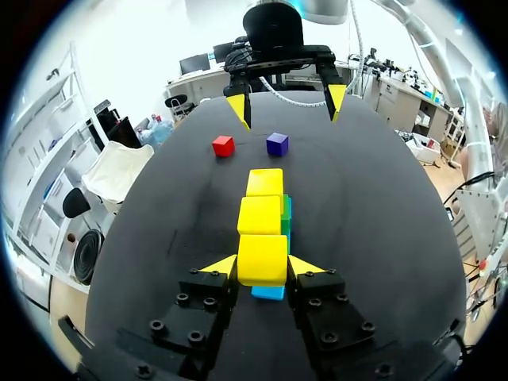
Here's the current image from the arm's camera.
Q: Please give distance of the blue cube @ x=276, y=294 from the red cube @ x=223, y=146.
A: 0.261 m
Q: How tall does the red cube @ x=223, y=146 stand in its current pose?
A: 0.031 m
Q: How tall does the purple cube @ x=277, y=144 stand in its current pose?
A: 0.032 m
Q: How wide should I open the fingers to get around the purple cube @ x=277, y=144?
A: 0.039 m
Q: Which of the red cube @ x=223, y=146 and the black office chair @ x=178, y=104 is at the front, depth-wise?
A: the red cube
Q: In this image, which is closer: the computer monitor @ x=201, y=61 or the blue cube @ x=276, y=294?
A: the blue cube
